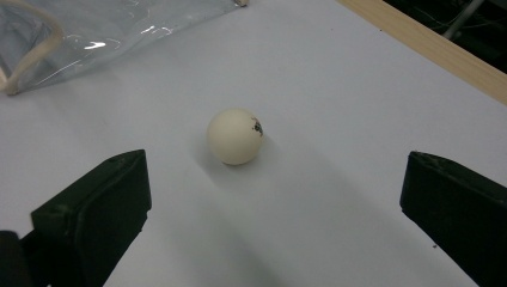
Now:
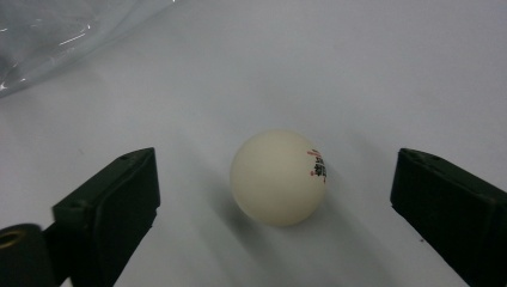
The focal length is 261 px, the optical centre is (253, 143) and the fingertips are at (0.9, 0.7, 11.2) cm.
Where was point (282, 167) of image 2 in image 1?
[236, 125]
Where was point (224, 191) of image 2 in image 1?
[203, 146]
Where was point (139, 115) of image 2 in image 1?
[146, 102]
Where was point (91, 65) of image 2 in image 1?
[111, 69]
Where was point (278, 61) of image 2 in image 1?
[240, 75]
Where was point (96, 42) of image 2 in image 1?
[117, 55]
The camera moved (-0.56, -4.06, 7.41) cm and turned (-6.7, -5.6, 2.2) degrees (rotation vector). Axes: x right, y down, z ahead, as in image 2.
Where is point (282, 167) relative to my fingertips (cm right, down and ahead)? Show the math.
Same point in image 1: (236, 125)
Lens distortion: small
Corrected for the turn = (236, 125) rotated by (6.7, 5.6, -2.2) degrees = (260, 94)
Shift in y = 94 - 167 = -73 px
Pixels from centre = 94 - 143 = -49 px
Depth = (focal length · move down - pixels from centre · move ahead) / shift = (261 · (-4.06) - (-49) · 7.41) / (-73) = (-1059.66 - (-363.09)) / (-73) = -696.57 / (-73) = 9.5 cm
Right of the camera = (x - centre x) · depth / focal length = (282 - 253) · 9.5 / 261 = 1.1 cm
Down from the camera = (y - centre y) · depth / focal length = (167 - 143) · 9.5 / 261 = 0.9 cm
Offset = (right, down, depth) - fingertips = (1.1, 0.9, 9.5) - (0.9, 0.7, 11.2) = (0.2, 0.2, -1.7) cm
Between the fingers? yes
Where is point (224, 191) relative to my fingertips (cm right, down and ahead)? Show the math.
Same point in image 1: (203, 146)
Lens distortion: small
Corrected for the turn = (203, 146) rotated by (6.7, 5.6, -2.2) degrees = (228, 117)
Shift in y = 117 - 191 = -74 px
Pixels from centre = 117 - 143 = -26 px
Depth = (focal length · move down - pixels from centre · move ahead) / shift = (261 · (-4.06) - (-26) · 7.41) / (-74) = (-1059.66 - (-192.66)) / (-74) = -867 / (-74) = 11.7 cm
Right of the camera = (x - centre x) · depth / focal length = (224 - 253) · 11.7 / 261 = -1.3 cm
Down from the camera = (y - centre y) · depth / focal length = (191 - 143) · 11.7 / 261 = 2.2 cm
Offset = (right, down, depth) - fingertips = (-1.3, 2.2, 11.7) - (0.9, 0.7, 11.2) = (-2.2, 1.5, 0.5) cm
Between the fingers? maybe
